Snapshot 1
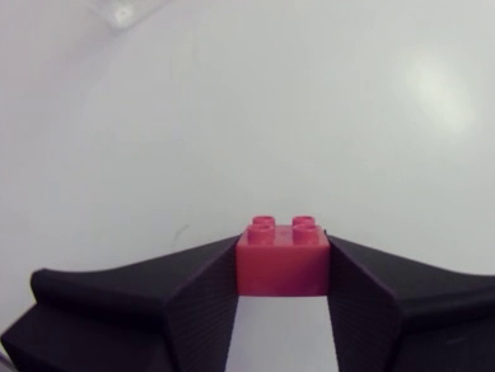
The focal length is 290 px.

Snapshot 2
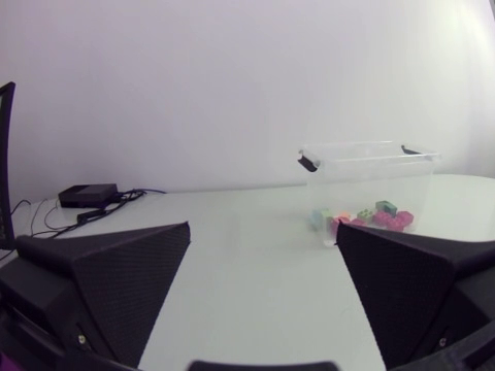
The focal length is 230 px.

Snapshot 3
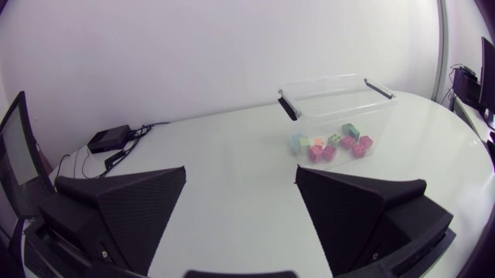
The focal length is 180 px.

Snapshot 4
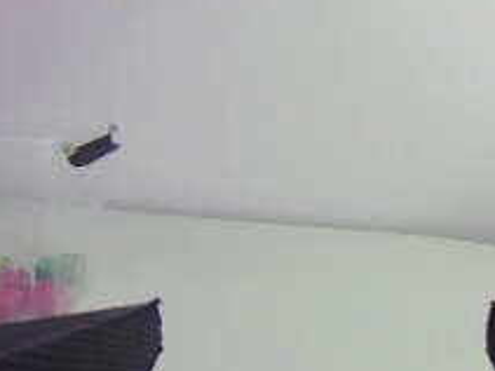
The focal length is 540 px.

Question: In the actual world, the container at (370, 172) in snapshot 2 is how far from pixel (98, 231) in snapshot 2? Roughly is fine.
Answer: Roughly 66 centimetres in a straight line.

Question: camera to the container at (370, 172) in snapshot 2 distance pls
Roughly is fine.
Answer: It's about 36 centimetres away.

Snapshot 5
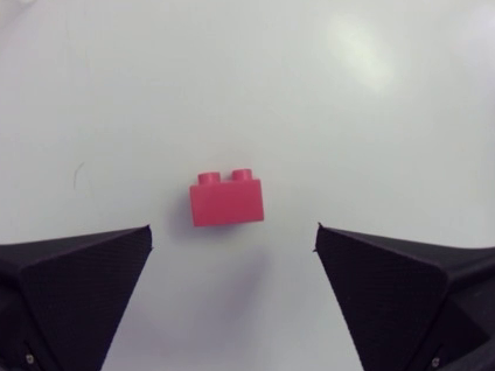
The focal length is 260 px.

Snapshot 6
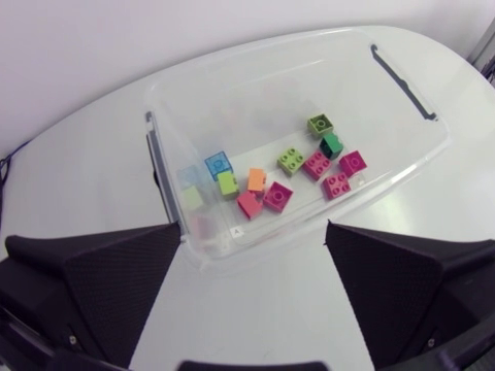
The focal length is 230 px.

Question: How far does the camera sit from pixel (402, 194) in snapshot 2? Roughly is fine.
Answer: I'd estimate 38 centimetres.

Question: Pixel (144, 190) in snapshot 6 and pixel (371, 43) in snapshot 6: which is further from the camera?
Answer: Pixel (144, 190) in snapshot 6 is farther.

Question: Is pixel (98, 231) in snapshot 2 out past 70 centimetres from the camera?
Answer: No.

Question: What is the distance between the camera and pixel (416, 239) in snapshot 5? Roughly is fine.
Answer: 15 centimetres from the camera.

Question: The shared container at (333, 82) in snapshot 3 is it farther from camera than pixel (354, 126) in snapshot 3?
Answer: Yes.

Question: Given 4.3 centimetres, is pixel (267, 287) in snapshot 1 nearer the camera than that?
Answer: No.

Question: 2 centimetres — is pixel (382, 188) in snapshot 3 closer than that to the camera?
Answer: No.

